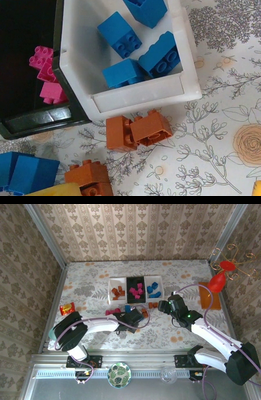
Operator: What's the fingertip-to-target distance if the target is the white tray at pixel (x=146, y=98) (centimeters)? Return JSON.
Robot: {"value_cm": 13.6}
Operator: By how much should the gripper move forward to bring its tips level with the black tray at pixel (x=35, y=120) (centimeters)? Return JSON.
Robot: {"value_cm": 15.6}
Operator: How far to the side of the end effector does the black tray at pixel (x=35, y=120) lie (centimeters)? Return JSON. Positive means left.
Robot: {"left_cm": 14.6}
